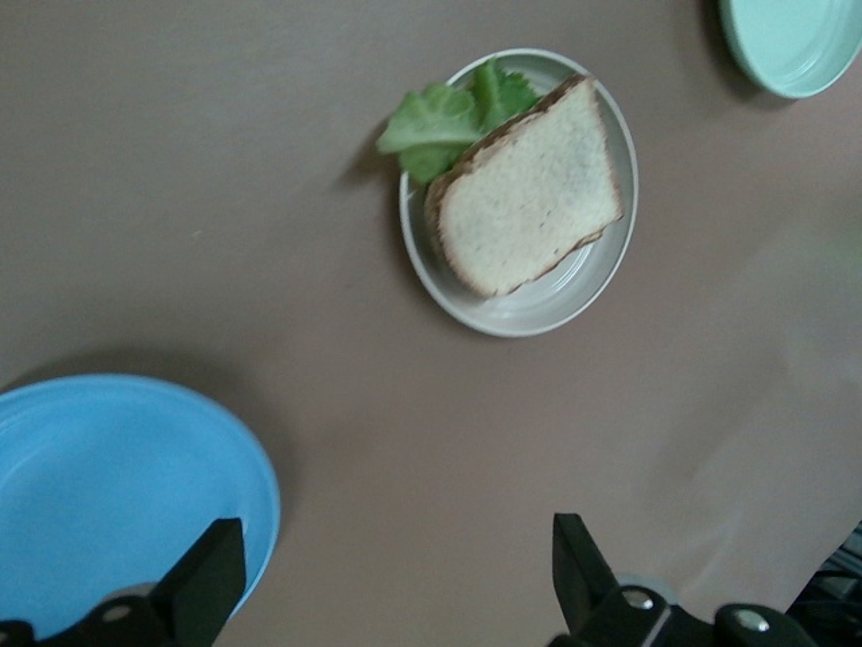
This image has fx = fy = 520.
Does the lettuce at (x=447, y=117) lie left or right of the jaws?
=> Right, that's it.
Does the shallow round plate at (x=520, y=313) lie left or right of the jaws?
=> Right, that's it.
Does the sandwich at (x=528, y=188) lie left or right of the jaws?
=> Right, that's it.
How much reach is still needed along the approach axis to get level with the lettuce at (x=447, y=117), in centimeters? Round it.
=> Roughly 18 centimeters.
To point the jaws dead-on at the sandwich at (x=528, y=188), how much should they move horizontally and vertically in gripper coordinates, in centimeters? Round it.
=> Move the gripper 7 centimeters right and 14 centimeters up.
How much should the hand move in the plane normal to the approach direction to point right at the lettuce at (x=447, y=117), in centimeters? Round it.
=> To line the gripper up with the lettuce at (x=447, y=117) in its own frame, it should move 2 centimeters right and 18 centimeters up.
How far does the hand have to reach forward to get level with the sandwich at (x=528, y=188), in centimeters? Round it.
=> The sandwich at (x=528, y=188) is 19 centimeters ahead.
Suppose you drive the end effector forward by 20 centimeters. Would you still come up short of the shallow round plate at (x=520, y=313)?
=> yep
